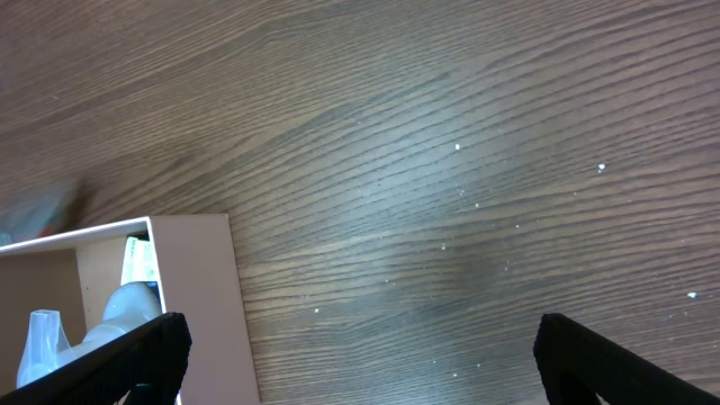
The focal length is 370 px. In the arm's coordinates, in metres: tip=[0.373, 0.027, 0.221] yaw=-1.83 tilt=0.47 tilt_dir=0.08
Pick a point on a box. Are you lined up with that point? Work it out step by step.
Box: pixel (61, 269)
Going straight down, the gripper lands at: (401, 245)
Offset right in the image: about -0.342 m
Offset up in the image: about -0.034 m
Image right, in the arm's axes = (cos(yaw), sin(yaw)) = (cos(-1.83), sin(-1.83)) = (-0.256, -0.967)
Image up, in the arm's axes = (-sin(yaw), cos(yaw)) = (0.967, -0.256)
Move = offset right * image right + offset up * image up = -0.342 * (-0.256, -0.967) + (-0.034) * (0.967, -0.256) = (0.055, 0.339) m
New position = tip + move = (0.373, 0.027) + (0.055, 0.339) = (0.428, 0.366) m
Distance to move = sqrt(0.055^2 + 0.339^2) = 0.343 m
Lined up (within 0.02 m)? 0.343 >= 0.02, so no
